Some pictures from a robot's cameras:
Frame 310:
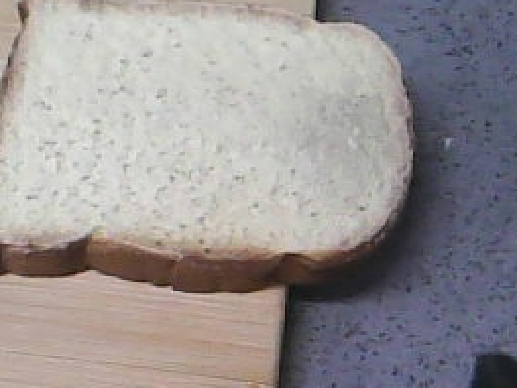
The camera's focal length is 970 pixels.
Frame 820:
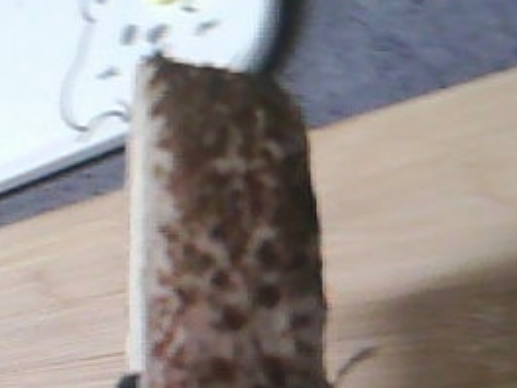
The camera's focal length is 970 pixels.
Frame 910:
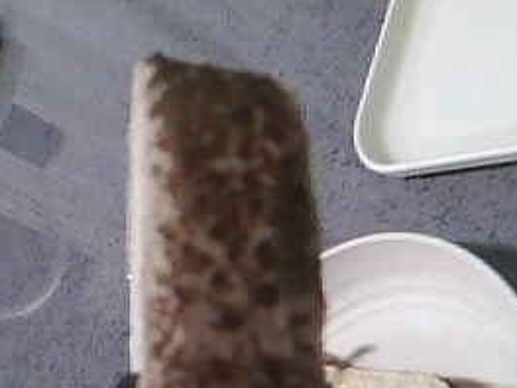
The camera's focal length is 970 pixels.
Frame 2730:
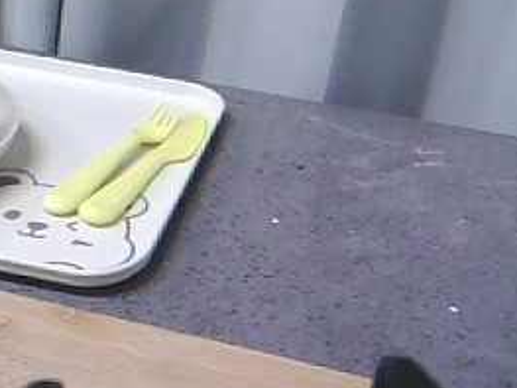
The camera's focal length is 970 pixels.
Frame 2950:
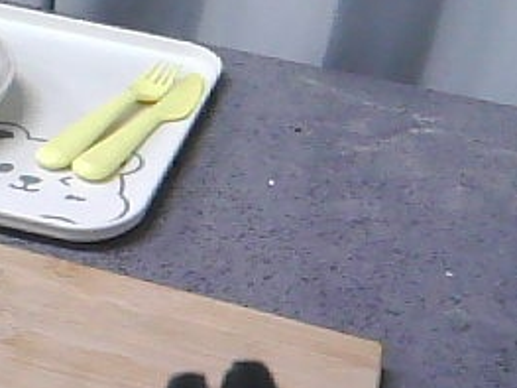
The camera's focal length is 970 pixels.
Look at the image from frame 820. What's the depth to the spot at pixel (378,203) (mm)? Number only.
277

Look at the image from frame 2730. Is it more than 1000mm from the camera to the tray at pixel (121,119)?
no

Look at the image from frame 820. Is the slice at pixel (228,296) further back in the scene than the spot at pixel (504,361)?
no

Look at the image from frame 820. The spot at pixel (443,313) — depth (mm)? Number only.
251

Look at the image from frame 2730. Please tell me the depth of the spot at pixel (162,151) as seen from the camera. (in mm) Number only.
624

